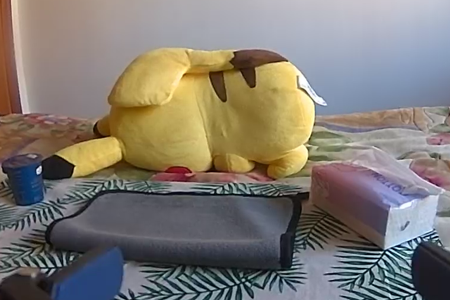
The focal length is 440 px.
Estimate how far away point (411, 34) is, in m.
1.66
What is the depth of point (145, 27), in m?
1.78
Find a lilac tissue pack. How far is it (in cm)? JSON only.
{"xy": [380, 199], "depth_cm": 48.1}
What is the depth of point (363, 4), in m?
1.66
